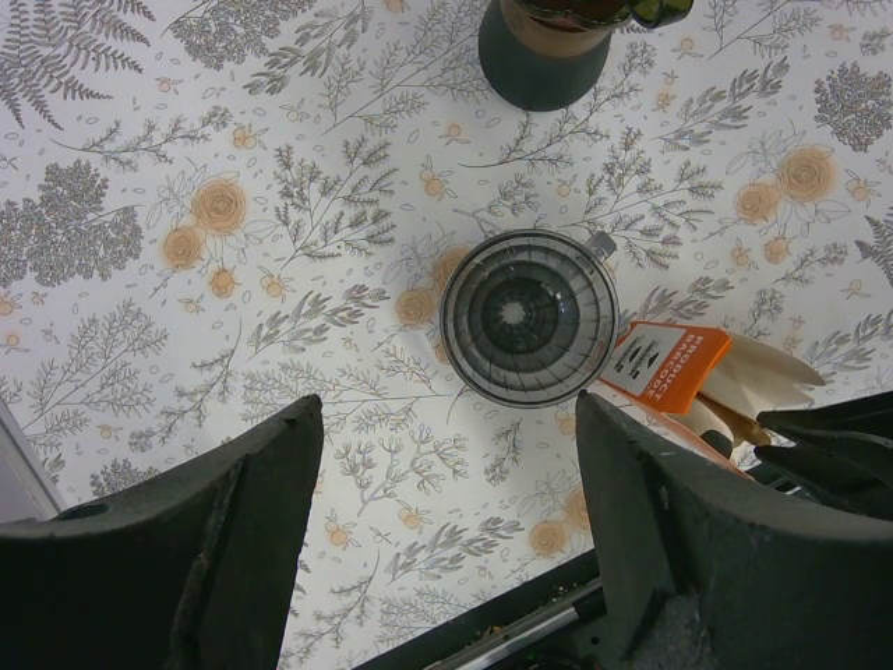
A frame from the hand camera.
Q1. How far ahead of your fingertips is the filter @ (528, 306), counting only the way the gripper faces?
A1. Close to 7.5 inches.

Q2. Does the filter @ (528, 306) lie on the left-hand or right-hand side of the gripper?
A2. For the filter @ (528, 306), it's right.

